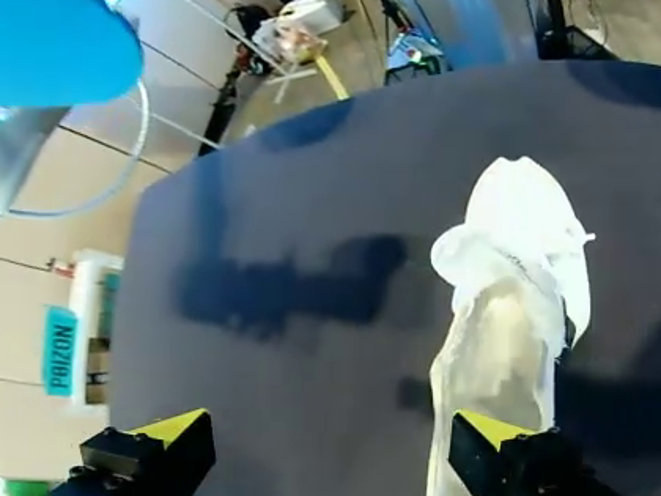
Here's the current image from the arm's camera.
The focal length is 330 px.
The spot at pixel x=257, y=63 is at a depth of 213.6 cm.
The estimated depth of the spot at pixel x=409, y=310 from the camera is 30.2 cm.
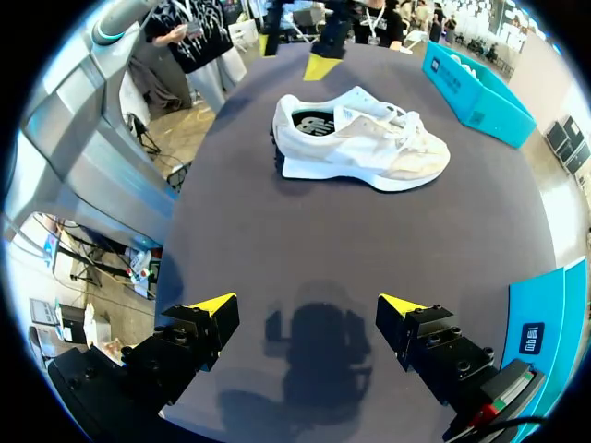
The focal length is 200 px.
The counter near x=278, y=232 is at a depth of 27.5 cm.
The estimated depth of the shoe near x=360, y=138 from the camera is 22.2 cm.
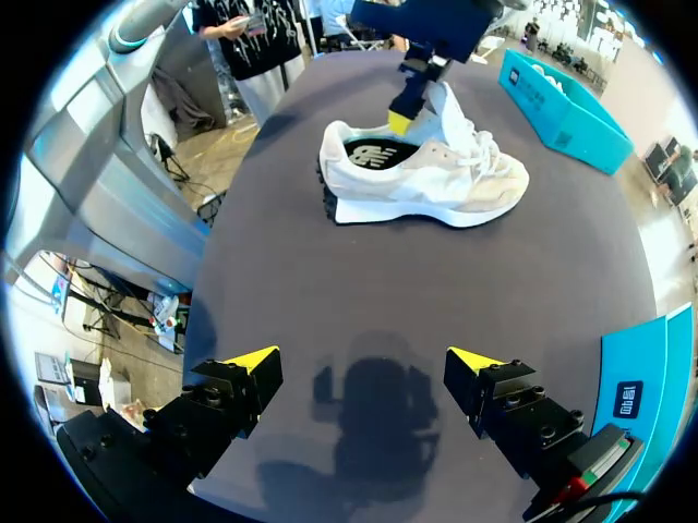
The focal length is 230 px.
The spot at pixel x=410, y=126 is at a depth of 23.3 cm.
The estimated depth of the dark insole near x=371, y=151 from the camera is 25.4 cm.
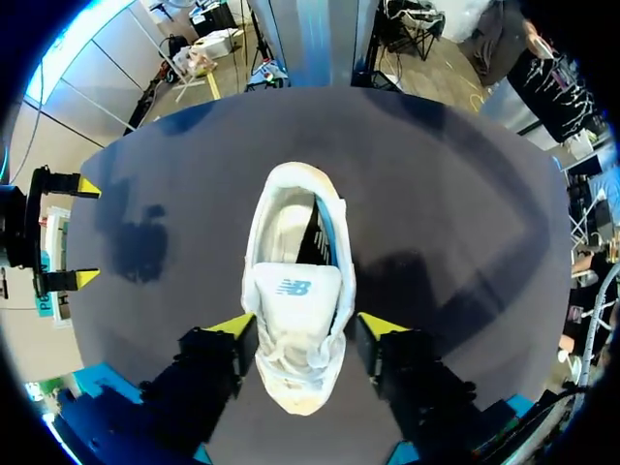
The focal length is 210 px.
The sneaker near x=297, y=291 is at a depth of 15.1 cm.
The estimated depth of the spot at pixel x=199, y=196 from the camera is 28.1 cm.
